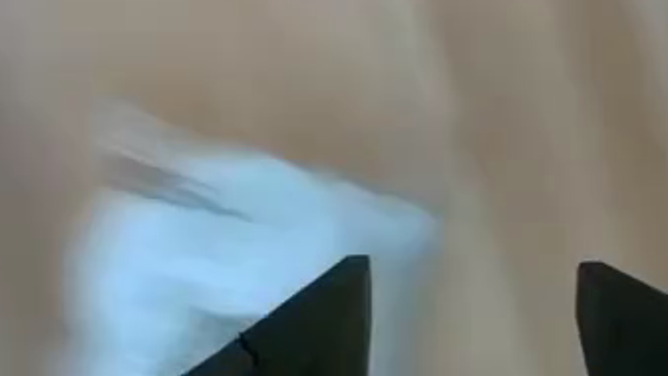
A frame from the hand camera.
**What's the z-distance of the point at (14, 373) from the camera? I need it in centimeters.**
~15.7 cm

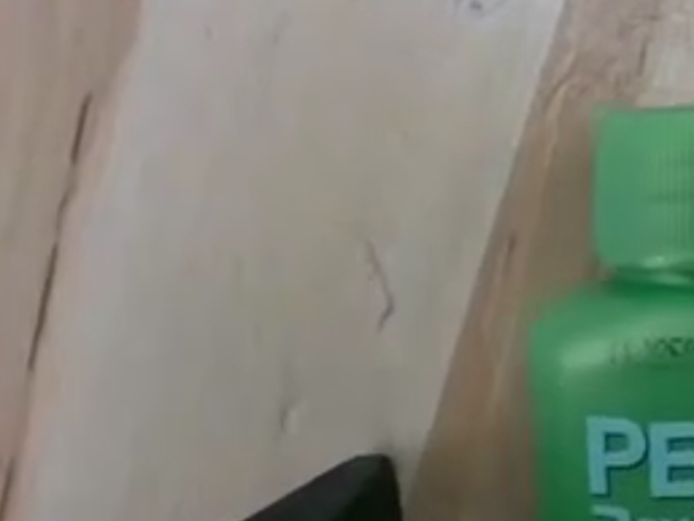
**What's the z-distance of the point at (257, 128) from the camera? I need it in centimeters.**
~7.4 cm

